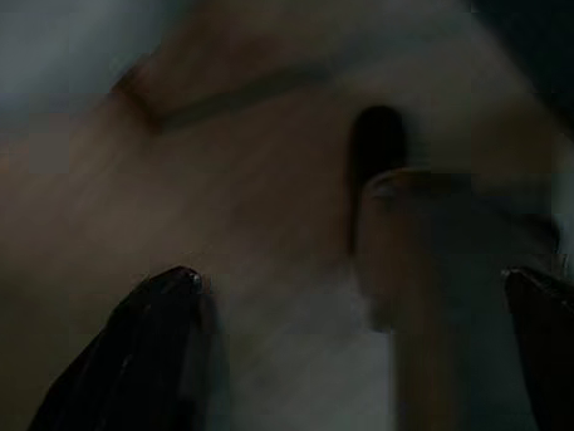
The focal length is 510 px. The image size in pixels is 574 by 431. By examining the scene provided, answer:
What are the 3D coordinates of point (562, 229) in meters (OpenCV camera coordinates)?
(0.337, 0.017, 0.605)

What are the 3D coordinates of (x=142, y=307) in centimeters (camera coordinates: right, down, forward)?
(-2.4, 1.5, 8.5)

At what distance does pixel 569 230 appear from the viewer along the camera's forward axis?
60.5cm

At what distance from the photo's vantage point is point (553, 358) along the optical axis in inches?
3.39

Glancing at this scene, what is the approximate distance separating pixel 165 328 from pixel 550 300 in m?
0.069

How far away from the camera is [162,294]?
0.298 feet

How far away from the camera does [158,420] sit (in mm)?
83

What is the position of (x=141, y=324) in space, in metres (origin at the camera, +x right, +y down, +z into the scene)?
(-0.023, 0.017, 0.081)

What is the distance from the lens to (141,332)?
80mm

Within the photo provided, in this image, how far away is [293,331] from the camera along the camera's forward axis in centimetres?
64.3

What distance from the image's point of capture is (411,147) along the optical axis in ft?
1.983

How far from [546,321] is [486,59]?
1.853 ft

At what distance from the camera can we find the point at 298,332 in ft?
2.109

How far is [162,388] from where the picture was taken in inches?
3.36

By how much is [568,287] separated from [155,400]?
3.00 inches
